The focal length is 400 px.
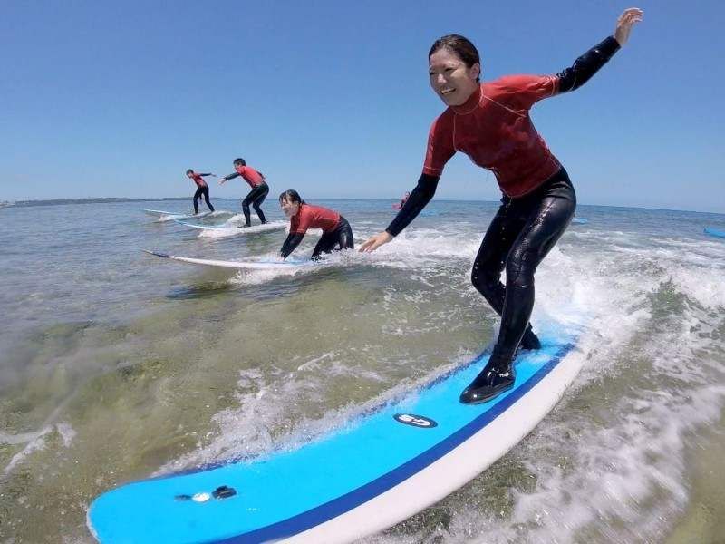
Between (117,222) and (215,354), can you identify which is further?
(117,222)

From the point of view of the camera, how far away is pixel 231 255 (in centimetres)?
946

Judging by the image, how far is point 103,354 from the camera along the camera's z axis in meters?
3.49

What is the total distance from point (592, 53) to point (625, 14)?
10.3 inches

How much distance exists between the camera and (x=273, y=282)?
253 inches

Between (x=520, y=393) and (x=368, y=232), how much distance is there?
40.1 ft

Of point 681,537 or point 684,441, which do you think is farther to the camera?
point 684,441

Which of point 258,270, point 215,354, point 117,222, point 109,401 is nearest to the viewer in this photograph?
point 109,401

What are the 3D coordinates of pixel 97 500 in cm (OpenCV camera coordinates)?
(-100, 86, 152)

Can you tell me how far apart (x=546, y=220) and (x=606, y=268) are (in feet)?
19.2

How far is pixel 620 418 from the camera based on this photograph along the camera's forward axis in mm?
2400

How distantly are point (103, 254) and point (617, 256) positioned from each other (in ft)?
38.8

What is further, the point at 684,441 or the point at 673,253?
the point at 673,253

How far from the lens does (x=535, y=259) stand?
2434mm

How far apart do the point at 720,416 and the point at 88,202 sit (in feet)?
265

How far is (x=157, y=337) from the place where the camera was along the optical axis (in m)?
3.88

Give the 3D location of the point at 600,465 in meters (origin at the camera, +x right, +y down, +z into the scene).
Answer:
(1.18, 0.96, 2.01)

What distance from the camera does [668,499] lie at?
1824 millimetres

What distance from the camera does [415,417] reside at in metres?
2.21

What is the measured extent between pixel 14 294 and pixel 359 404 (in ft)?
19.7

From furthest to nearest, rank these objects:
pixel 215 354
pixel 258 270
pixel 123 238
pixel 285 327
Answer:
pixel 123 238 → pixel 258 270 → pixel 285 327 → pixel 215 354

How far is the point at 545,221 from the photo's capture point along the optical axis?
246cm

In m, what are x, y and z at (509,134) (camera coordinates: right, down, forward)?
(0.87, -0.81, 2.38)
